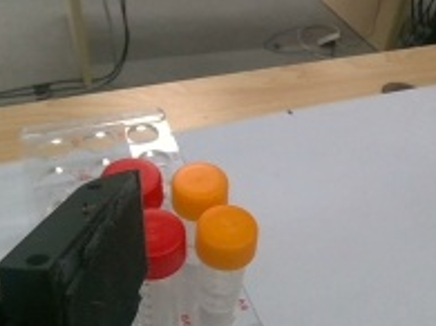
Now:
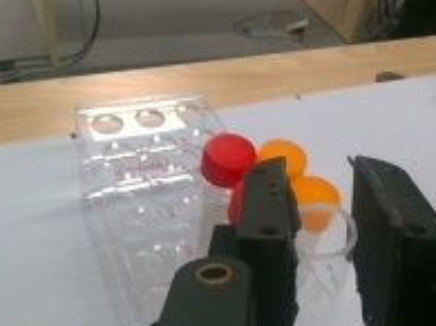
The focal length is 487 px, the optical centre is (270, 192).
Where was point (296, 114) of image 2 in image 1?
[285, 131]
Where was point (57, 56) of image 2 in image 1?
[89, 79]
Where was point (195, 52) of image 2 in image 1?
[225, 69]
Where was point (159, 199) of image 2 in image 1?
hidden
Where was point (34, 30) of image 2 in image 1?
[70, 54]
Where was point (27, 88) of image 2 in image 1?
[13, 111]
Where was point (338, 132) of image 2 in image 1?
[330, 149]
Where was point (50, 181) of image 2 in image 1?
[13, 207]
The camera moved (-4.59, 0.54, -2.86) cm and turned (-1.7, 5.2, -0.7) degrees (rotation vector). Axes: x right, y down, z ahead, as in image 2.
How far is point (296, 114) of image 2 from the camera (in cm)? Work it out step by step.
Match in image 1: (285, 131)
Lens distortion: small
Without the rotation = (285, 131) rotated by (1.7, -5.2, 0.7) degrees = (242, 116)
Shift in x = 242 - 296 = -54 px
Pixels from centre = 242 - 270 = -28 px
Depth = (focal length · move right - pixels from centre · move ahead) / shift = (487 · (-4.59) - (-28) · (-2.86)) / (-54) = (-2235.33 - 80.08) / (-54) = -2315.41 / (-54) = 42.9 cm
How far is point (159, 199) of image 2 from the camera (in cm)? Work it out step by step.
Match in image 1: hidden, so can't triangulate
Depth ≈ 32.2 cm
